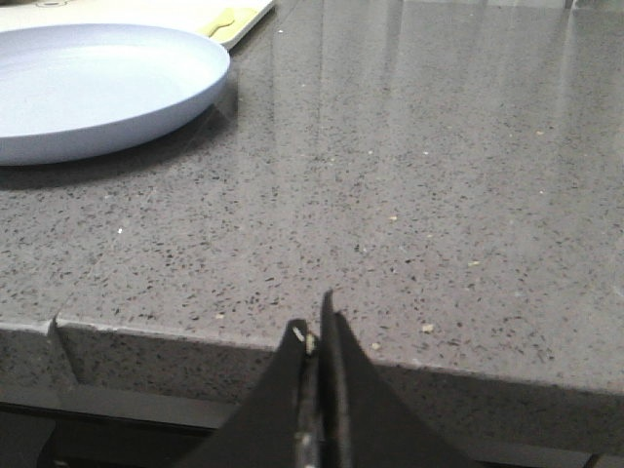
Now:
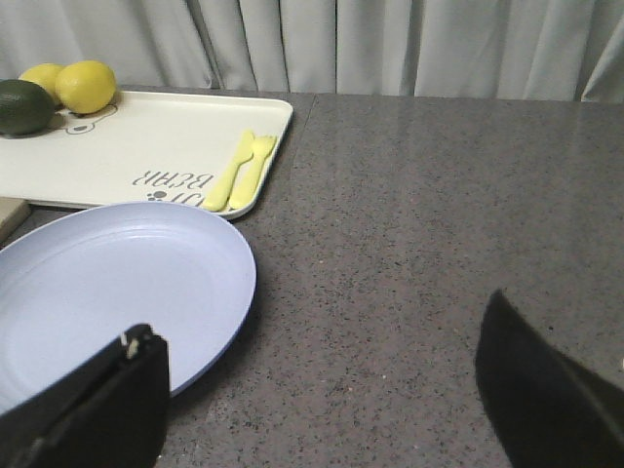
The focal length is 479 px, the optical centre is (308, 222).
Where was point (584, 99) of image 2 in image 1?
[575, 7]
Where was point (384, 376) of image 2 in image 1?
[370, 152]
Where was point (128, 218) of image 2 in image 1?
[93, 40]
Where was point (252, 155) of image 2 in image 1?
[232, 21]
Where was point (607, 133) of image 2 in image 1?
[599, 26]
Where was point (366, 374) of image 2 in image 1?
[350, 152]
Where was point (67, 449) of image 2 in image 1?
on the gripper
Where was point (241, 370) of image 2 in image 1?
[210, 146]
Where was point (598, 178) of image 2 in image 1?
[592, 48]
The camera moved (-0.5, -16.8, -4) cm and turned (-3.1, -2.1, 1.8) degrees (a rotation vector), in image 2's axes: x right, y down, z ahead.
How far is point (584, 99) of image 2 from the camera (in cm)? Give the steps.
Match in image 1: (575, 7)
Lens distortion: small
Corrected for the turn = (575, 7) rotated by (3.1, 2.1, -1.8) degrees = (599, -39)
Parallax in y = -39 - 99 = -138 px
Pixels from centre = -39 - 222 = -261 px
Depth = (focal length * move down - pixels from centre * move ahead) / parallax = (479 * (-16.8) - (-261) * (-4)) / (-138) = (-8047.2 - 1044) / (-138) = -9091.2 / (-138) = 65.9 cm
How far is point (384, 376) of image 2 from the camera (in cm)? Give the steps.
Match in image 1: (370, 152)
Lens distortion: small
Corrected for the turn = (370, 152) rotated by (3.1, 2.1, -1.8) degrees = (386, 123)
Parallax in y = 123 - 376 = -253 px
Pixels from centre = 123 - 222 = -99 px
Depth = (focal length * move down - pixels from centre * move ahead) / parallax = (479 * (-16.8) - (-99) * (-4)) / (-253) = (-8047.2 - 396) / (-253) = -8443.2 / (-253) = 33.4 cm
